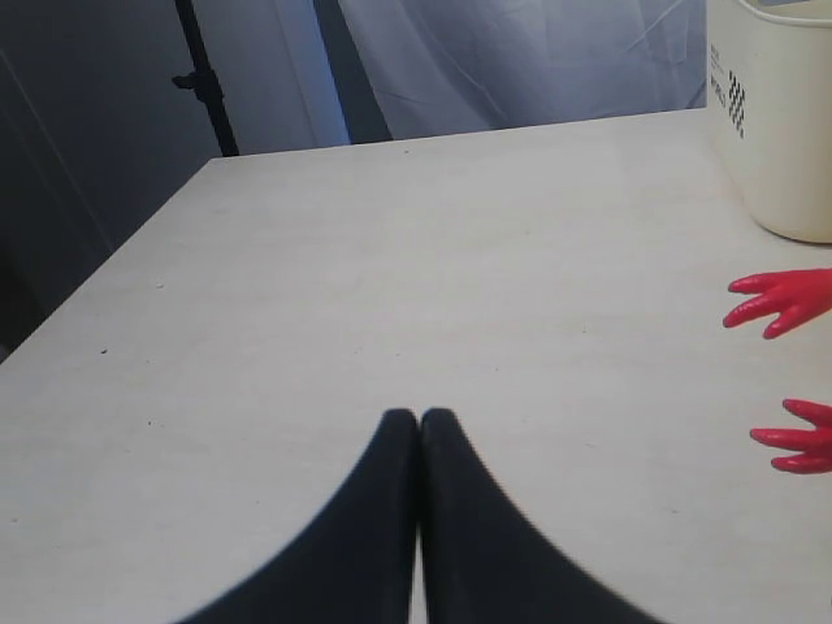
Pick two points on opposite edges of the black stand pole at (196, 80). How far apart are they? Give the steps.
True size ≈ 4.8 cm
Edge pixels: (178, 87), (216, 74)
Size in pixels = sqrt((216 - 178)^2 + (87 - 74)^2) = 40 px
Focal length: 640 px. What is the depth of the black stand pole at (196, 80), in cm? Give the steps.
Distance from the camera = focal length * true size / size in pixels = 640 * 4.8 / 40 = 76.8 cm
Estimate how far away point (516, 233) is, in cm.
49.8
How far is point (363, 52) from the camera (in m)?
0.940
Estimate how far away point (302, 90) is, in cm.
110.8
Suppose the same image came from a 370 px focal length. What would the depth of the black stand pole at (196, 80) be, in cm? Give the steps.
Distance from the camera = focal length * true size / size in pixels = 370 * 4.8 / 40 = 44.4 cm
